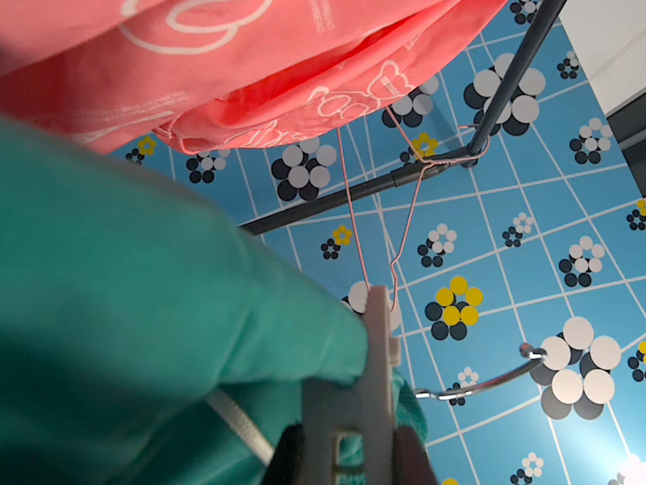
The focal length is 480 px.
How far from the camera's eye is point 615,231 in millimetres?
765

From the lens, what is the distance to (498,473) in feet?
2.478

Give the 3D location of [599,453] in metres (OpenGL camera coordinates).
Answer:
(0.415, -0.290, -0.745)

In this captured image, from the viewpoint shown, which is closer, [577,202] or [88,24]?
[88,24]

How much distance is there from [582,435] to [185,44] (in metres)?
0.824

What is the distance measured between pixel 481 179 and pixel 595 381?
337 mm

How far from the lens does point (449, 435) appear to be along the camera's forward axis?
2.515ft

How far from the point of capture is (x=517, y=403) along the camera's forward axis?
76.0 cm

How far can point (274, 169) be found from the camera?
0.832 meters

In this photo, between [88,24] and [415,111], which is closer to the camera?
[88,24]

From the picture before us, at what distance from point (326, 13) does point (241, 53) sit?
0.025 metres

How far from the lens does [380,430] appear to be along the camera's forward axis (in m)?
0.082

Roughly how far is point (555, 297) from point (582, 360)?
0.314 ft

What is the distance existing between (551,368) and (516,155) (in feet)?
1.058

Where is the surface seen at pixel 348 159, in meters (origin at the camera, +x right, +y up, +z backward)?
(0.047, 0.140, -0.822)

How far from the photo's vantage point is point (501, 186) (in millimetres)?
794

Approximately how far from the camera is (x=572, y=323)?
0.761 metres

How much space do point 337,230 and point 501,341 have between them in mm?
307

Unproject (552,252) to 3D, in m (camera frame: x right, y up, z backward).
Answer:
(0.374, -0.012, -0.774)

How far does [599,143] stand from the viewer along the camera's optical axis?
78.2 cm
